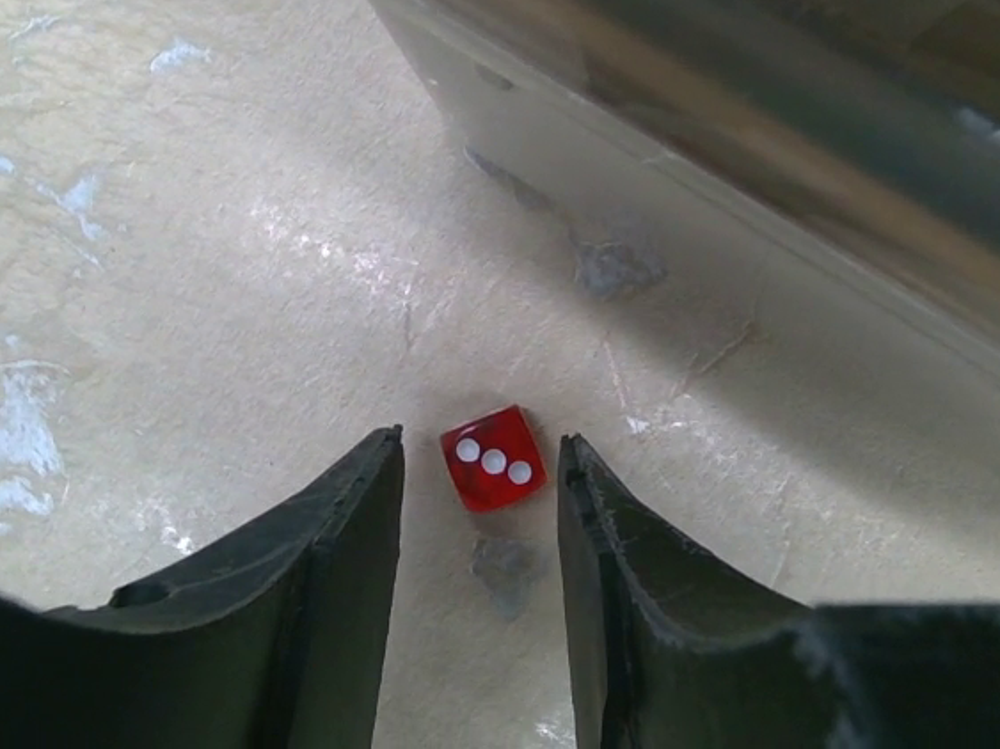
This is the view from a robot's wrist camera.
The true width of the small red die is 1.9 cm.
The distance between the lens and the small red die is 15.8 cm.
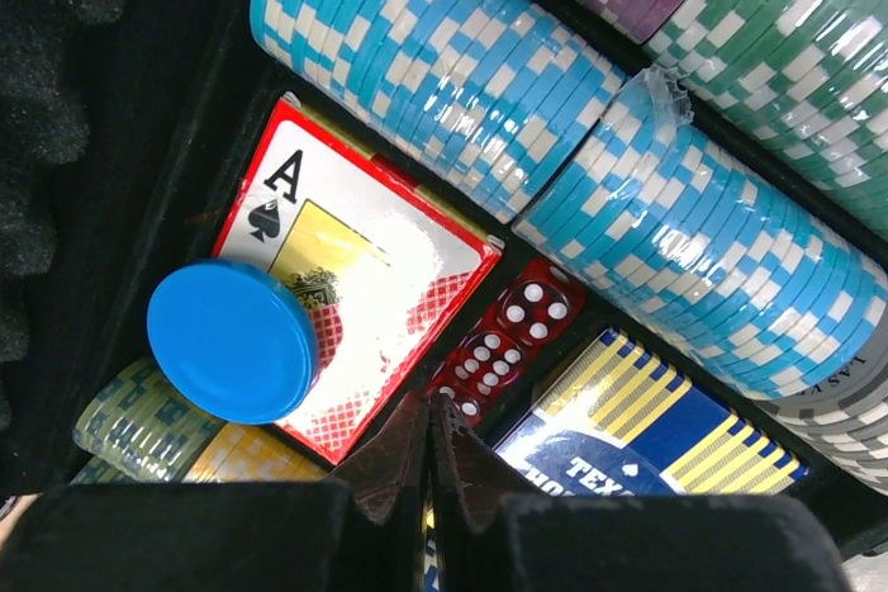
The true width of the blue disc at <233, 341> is 4.9 cm.
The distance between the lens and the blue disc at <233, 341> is 14.9 cm.
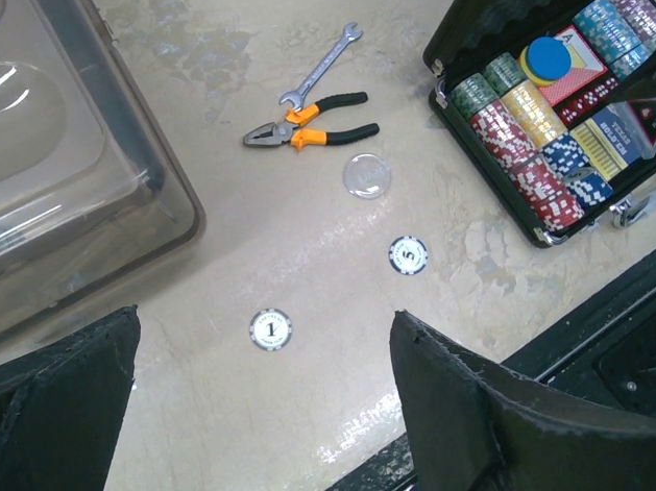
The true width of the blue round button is 4.9 cm.
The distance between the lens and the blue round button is 47.7 cm.
